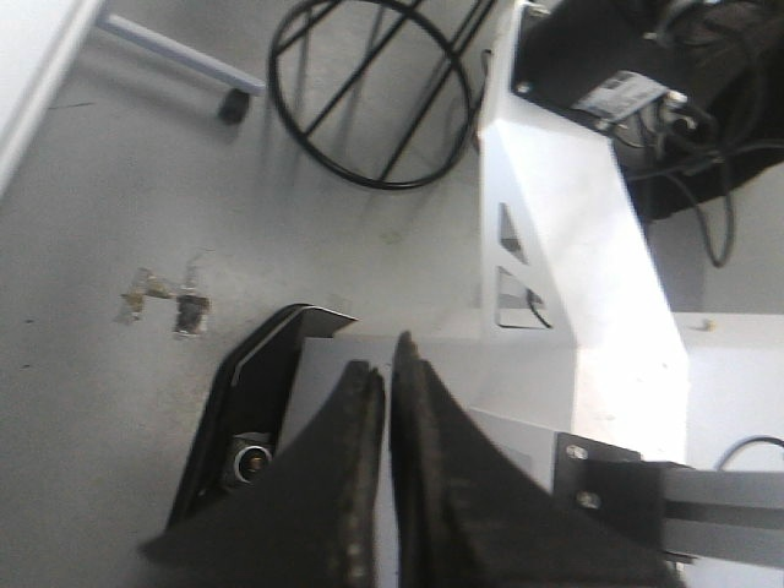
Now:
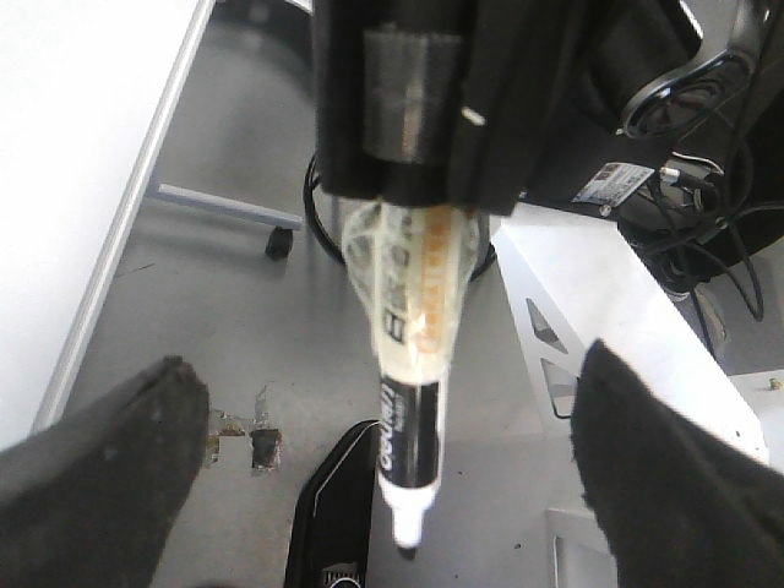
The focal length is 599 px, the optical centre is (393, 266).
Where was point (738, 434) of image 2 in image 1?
[664, 365]
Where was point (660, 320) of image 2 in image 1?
[624, 247]
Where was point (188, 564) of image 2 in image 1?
[97, 413]
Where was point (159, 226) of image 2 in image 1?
[104, 62]
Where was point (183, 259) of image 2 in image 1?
[125, 102]
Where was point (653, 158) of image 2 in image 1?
[670, 76]
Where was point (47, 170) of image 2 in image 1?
out of view
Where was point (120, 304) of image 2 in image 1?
[50, 138]
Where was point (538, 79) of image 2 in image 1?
moved
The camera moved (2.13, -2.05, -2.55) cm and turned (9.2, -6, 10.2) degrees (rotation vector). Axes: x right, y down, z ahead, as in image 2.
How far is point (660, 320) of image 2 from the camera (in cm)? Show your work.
In image 1: (624, 247)
Lens distortion: small
With the camera's turn undone = (624, 247) rotated by (-9.2, 6, -10.2) degrees = (701, 296)
Shift in x = 701 - 660 = 41 px
Pixels from centre = 701 - 393 = 308 px
Depth = (focal length * move right - pixels from centre * move ahead) / shift = (599 * 2.13 - 308 * (-2.55)) / 41 = (1275.87 - (-785.4)) / 41 = 2061.27 / 41 = 50.3 cm
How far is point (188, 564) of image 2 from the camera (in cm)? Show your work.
In image 1: (97, 413)
Lens distortion: small
With the camera's turn undone = (97, 413) rotated by (-9.2, 6, -10.2) degrees = (195, 557)
Shift in x = 195 - 188 = 7 px, too small to triangulate
Depth: about 92.7 cm
